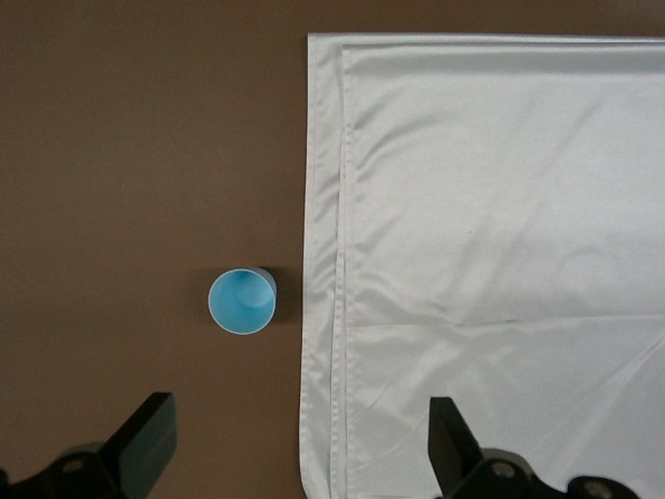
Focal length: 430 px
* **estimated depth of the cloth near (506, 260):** 56.3 centimetres
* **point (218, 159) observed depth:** 55.4 centimetres
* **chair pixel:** no chair visible
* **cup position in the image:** (242, 301)
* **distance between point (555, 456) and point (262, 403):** 40.9 centimetres
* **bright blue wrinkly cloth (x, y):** can't see any bright blue wrinkly cloth
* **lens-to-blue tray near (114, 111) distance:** can't see any blue tray
